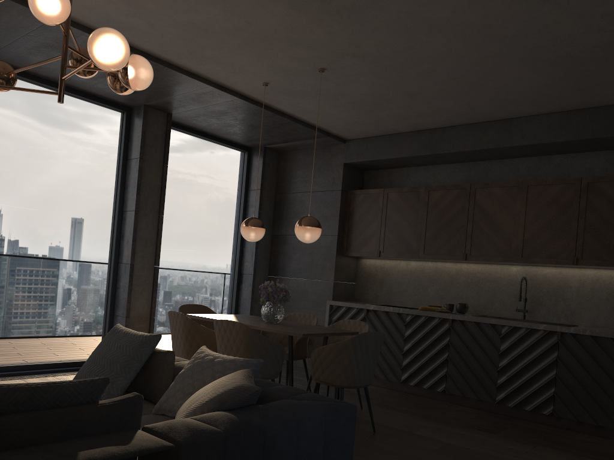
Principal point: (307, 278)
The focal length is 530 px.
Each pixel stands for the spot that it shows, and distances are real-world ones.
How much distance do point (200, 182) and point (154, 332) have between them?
203 cm

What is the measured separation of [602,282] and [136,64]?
4.76 meters

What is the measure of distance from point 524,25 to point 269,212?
4.53m

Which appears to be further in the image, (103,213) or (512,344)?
(103,213)

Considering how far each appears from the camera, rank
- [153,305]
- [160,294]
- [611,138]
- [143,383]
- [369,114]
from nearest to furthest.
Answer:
[143,383] → [611,138] → [369,114] → [153,305] → [160,294]

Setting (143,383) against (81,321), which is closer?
(143,383)

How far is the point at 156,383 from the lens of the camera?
126 inches

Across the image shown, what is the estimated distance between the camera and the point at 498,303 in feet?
19.6

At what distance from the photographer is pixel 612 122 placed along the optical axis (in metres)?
4.92

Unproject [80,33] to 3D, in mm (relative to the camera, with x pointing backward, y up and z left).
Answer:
(-4249, 1965, 1821)

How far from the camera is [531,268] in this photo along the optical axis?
5778 millimetres

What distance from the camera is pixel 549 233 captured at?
17.6 feet

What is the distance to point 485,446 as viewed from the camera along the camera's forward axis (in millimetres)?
4165

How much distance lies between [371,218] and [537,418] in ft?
9.93

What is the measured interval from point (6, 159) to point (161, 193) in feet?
5.28

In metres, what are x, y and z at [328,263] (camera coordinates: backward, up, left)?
(-6.96, 0.19, -0.29)

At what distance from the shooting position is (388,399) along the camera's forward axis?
5630 mm

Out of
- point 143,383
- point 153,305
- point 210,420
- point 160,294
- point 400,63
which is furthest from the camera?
point 160,294

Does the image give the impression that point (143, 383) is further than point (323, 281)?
No

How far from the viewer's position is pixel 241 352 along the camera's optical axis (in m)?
3.99

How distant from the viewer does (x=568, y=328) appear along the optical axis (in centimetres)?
496

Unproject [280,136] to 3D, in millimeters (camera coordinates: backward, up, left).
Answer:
(-6833, 1830, 344)

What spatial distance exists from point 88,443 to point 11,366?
4.18m
